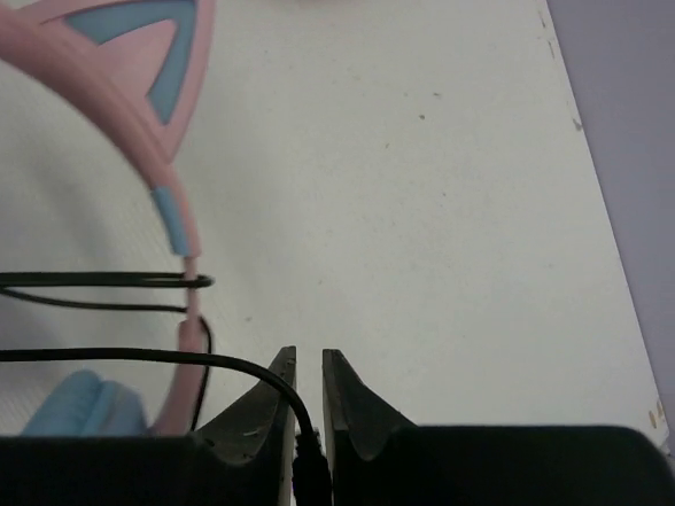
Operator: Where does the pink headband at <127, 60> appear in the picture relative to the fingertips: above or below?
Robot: Above
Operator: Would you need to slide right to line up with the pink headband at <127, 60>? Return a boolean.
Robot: False
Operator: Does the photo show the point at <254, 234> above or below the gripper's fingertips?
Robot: Above
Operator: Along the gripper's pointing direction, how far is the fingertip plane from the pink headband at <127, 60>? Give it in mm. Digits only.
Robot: 48
